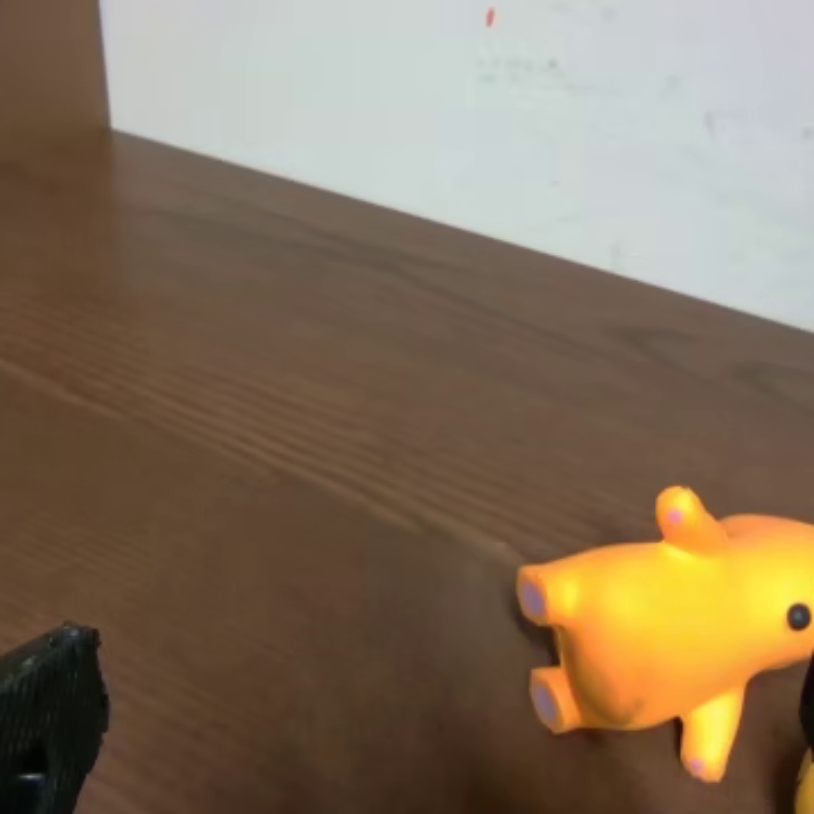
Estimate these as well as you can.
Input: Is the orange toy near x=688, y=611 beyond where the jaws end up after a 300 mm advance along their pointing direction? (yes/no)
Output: no
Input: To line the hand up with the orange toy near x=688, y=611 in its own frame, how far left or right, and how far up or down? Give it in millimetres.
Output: right 82 mm, down 97 mm
